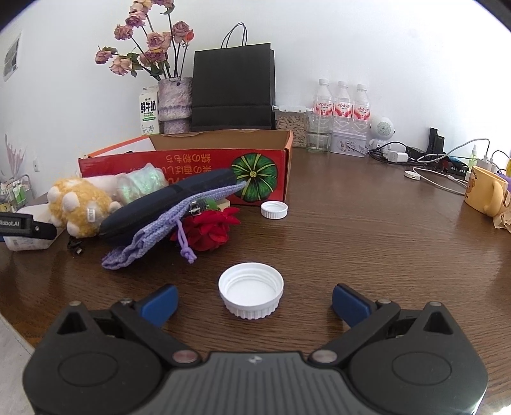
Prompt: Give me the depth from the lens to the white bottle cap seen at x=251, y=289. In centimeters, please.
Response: ~14.8cm.

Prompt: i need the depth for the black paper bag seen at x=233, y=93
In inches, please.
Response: ~24.4in.

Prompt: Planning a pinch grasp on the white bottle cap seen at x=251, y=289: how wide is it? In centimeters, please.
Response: ~3.9cm.

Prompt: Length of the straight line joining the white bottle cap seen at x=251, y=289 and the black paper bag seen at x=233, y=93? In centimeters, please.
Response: ~65.3cm.

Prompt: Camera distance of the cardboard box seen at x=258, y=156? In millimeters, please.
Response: ~254mm.

